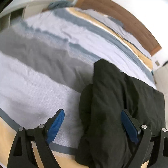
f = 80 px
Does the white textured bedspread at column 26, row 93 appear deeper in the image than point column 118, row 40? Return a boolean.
False
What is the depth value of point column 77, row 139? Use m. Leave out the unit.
0.162
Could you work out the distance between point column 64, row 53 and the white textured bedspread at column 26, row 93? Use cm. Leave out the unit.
22.6
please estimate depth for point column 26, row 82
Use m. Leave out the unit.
0.208
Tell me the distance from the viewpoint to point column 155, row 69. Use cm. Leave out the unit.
134.9
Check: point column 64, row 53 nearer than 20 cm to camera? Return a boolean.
False
